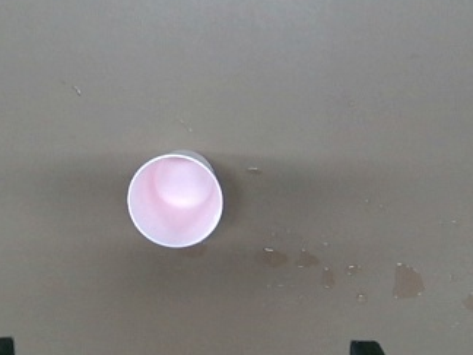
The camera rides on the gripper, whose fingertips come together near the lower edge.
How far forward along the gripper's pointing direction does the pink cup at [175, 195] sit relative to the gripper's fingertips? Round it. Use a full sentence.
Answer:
Along the tool axis, the pink cup at [175, 195] sits beyond the tool tip by 36cm.
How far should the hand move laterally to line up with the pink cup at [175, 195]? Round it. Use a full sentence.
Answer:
Relative to the jaws, the side-to-side position of the pink cup at [175, 195] is 3cm left.
